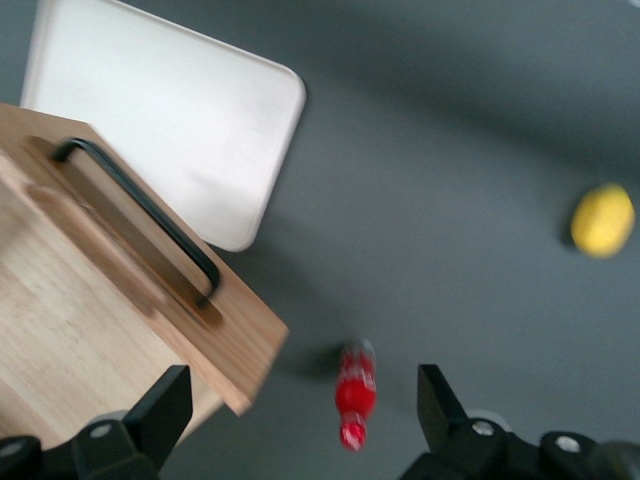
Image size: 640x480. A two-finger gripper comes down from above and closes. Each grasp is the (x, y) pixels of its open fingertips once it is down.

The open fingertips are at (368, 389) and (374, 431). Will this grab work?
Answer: No

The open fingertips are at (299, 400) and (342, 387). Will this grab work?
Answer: No

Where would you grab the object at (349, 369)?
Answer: [[329, 416], [375, 413]]

